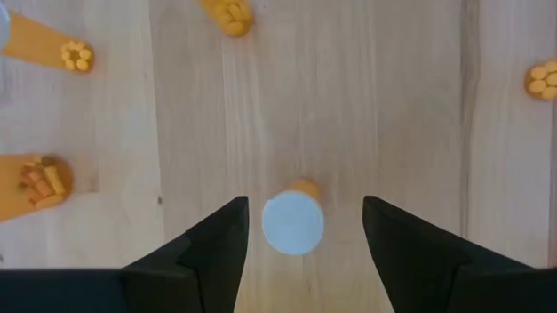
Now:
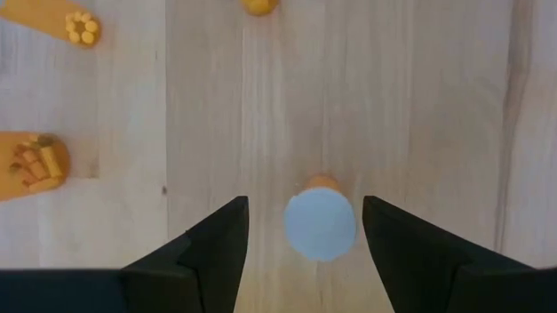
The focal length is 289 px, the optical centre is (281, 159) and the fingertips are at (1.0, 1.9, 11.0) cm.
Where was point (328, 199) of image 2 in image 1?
[297, 201]
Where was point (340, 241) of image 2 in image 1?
[310, 237]
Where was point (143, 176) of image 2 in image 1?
[139, 188]
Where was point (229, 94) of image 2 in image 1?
[213, 108]
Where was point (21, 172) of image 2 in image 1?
[28, 190]
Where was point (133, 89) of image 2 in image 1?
[126, 109]
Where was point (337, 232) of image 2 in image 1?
[306, 229]
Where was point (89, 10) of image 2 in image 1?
[82, 39]
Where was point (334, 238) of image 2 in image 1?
[305, 234]
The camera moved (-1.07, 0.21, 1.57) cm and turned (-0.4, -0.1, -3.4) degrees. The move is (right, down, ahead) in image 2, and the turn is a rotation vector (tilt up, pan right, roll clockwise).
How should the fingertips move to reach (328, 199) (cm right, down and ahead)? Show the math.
Match in image 1: (297, 201)
Lens distortion: small
Corrected for the turn = (297, 201) rotated by (0.4, 0.1, 3.4) degrees = (295, 200)
Disparity in x = 295 - 328 = -33 px
Pixels from centre = 295 - 281 = 14 px
Depth = (focal length × move right - pixels from centre × move ahead) / disparity = (289 × (-1.07) - 14 × 1.57) / (-33) = (-309.23 - 21.98) / (-33) = -331.21 / (-33) = 10.0 cm
Right of the camera = (x - centre x) × depth / focal length = (328 - 281) × 10.0 / 289 = 1.6 cm
Down from the camera = (y - centre y) × depth / focal length = (199 - 159) × 10.0 / 289 = 1.4 cm
From the fingertips = (right, down, depth) - fingertips = (1.6, 1.4, 10.0) - (1.0, 1.9, 11.0) = (0.6, -0.5, -1.0) cm
Between the fingers? yes
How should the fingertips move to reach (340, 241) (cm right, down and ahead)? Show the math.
Match in image 1: (310, 237)
Lens distortion: small
Corrected for the turn = (310, 237) rotated by (0.4, 0.1, 3.4) degrees = (306, 236)
Disparity in x = 306 - 340 = -34 px
Pixels from centre = 306 - 281 = 25 px
Depth = (focal length × move right - pixels from centre × move ahead) / disparity = (289 × (-1.07) - 25 × 1.57) / (-34) = (-309.23 - 39.25) / (-34) = -348.48 / (-34) = 10.2 cm
Right of the camera = (x - centre x) × depth / focal length = (340 - 281) × 10.2 / 289 = 2.1 cm
Down from the camera = (y - centre y) × depth / focal length = (241 - 159) × 10.2 / 289 = 2.9 cm
From the fingertips = (right, down, depth) - fingertips = (2.1, 2.9, 10.2) - (1.0, 1.9, 11.0) = (1.1, 1.0, -0.8) cm
Between the fingers? yes
